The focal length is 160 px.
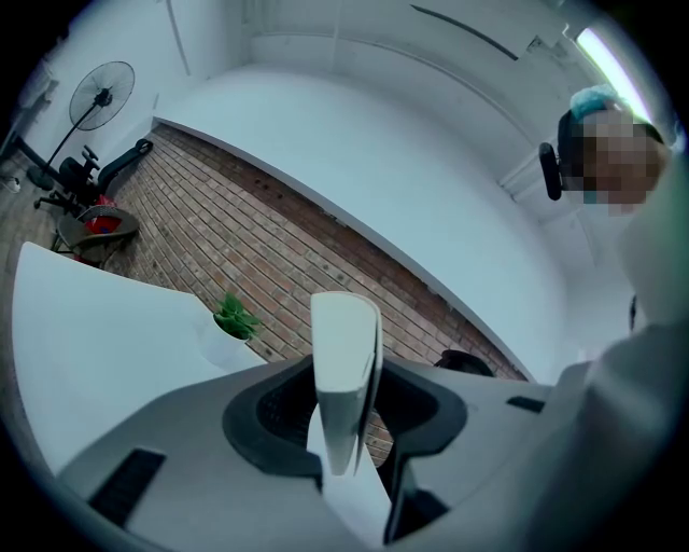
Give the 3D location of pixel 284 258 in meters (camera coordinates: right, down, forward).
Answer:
(-0.296, -0.084, 0.759)

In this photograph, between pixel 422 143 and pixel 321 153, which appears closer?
pixel 321 153

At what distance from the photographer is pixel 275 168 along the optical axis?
0.727 m

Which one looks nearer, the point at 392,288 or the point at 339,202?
the point at 339,202

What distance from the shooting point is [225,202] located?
0.774 metres

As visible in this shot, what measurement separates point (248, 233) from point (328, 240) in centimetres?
42.5

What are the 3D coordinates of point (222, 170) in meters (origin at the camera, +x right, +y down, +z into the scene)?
(-0.822, -0.698, 0.818)

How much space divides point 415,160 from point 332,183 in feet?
2.080

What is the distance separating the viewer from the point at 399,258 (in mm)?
771

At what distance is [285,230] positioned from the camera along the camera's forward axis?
2.605ft

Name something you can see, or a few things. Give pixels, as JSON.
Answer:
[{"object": "fan", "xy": [102, 95]}, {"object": "pale case", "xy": [345, 356]}]

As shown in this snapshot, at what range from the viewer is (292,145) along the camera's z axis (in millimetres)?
771

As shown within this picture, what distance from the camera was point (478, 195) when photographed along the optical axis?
951 mm

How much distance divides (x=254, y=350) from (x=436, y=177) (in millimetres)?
1434

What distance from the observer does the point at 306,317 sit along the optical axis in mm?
714

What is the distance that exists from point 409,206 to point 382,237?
0.264 m

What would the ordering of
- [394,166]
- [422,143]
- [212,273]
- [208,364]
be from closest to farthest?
[208,364], [212,273], [394,166], [422,143]

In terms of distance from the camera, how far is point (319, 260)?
78.5cm
